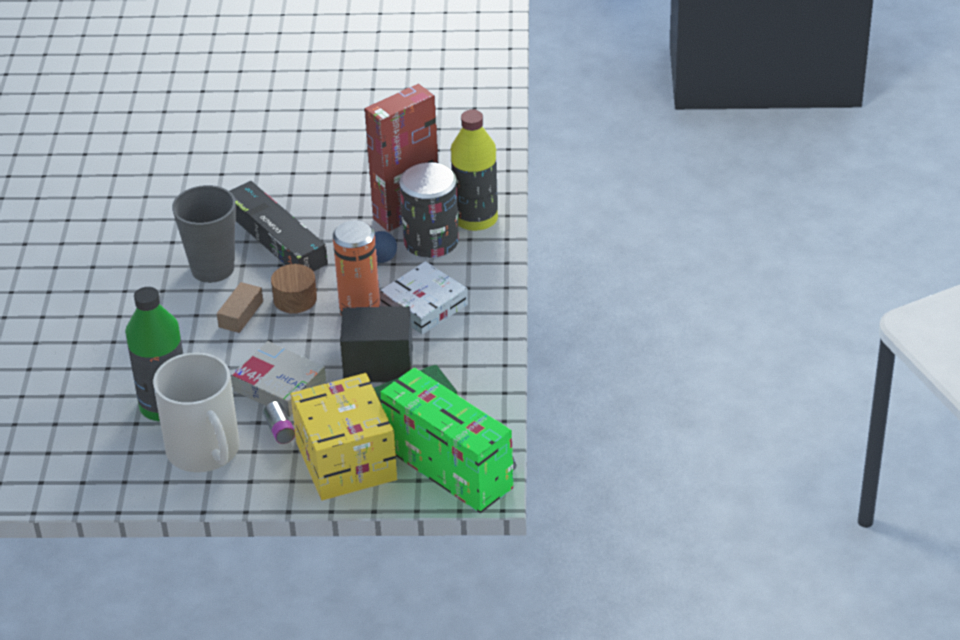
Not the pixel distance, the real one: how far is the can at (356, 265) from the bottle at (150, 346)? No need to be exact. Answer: 29 cm.
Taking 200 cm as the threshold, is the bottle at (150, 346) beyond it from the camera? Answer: Yes.
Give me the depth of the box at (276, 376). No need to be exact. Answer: 268 cm.
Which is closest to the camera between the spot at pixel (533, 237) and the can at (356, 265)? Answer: The can at (356, 265).
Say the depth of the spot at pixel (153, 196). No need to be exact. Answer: 301 cm.
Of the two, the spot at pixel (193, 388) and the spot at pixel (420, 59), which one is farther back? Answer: The spot at pixel (420, 59).
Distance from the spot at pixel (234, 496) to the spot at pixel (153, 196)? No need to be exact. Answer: 61 cm.
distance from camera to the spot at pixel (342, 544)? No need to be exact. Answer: 374 cm.
